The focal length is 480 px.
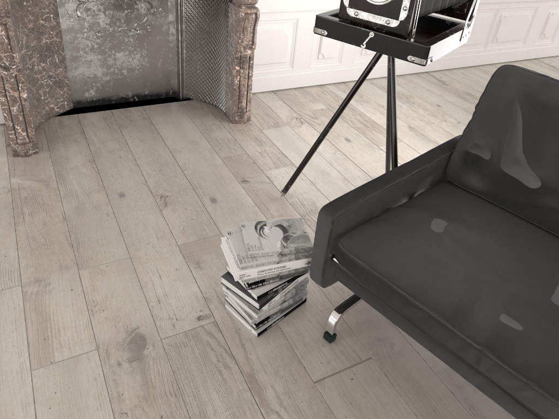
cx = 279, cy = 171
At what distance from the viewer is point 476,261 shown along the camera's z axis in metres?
1.53

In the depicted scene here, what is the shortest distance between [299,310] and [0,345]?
1108 millimetres

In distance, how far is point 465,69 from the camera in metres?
4.76

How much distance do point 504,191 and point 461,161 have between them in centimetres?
21

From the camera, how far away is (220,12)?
10.3 feet

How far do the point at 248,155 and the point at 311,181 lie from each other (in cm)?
45

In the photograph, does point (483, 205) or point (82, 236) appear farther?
point (82, 236)

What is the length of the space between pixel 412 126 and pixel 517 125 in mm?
1760

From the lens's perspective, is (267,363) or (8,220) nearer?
(267,363)

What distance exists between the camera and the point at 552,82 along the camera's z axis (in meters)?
1.75

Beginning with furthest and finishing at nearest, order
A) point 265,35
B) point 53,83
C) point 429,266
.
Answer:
point 265,35, point 53,83, point 429,266

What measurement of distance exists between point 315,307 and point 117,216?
3.52 ft

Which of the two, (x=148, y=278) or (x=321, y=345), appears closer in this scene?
(x=321, y=345)

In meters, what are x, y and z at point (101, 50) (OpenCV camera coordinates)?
(-1.18, -0.80, 3.20)

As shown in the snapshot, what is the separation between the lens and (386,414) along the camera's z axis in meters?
1.63

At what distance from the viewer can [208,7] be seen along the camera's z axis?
3.19 meters

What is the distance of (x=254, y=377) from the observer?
1698 mm

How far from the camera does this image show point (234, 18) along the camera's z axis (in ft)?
9.78

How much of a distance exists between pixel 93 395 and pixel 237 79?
2092 millimetres

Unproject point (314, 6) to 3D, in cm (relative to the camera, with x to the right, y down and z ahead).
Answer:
(26, -124, 363)

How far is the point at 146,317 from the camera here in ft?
6.16

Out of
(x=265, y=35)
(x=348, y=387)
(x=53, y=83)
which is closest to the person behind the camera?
(x=348, y=387)

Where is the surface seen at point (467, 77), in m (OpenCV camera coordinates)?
(1.77, -0.89, 4.56)
